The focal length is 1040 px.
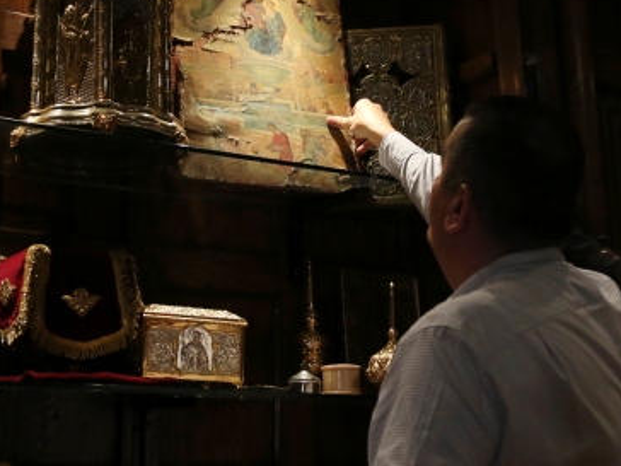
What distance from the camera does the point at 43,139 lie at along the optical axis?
2.17m

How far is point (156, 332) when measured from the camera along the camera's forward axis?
223cm

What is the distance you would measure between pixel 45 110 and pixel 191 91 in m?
0.41

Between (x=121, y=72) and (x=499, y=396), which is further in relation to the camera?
(x=121, y=72)

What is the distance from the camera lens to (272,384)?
2686mm

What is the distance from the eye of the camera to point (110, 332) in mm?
2220

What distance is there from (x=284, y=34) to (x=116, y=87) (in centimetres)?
59

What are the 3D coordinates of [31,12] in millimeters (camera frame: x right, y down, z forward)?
(-666, -524, 2421)

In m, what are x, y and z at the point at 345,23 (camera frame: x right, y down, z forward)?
(0.10, -0.61, 3.01)

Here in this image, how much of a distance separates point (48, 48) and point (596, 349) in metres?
1.35

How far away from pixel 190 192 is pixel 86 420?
593 millimetres

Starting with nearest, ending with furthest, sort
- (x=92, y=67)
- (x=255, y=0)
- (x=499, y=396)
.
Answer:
(x=499, y=396) → (x=92, y=67) → (x=255, y=0)

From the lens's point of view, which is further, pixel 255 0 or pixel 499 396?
pixel 255 0

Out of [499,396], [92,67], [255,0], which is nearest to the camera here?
[499,396]

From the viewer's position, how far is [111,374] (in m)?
2.09

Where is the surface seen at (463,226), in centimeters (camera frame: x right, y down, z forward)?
(24, -1, 168)

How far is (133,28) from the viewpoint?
7.59ft

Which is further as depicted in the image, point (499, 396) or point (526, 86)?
point (526, 86)

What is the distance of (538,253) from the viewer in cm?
162

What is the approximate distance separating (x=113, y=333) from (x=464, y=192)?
897 mm

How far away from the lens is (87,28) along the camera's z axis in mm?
2261

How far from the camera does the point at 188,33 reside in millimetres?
2530

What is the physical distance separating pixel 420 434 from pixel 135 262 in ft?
3.66
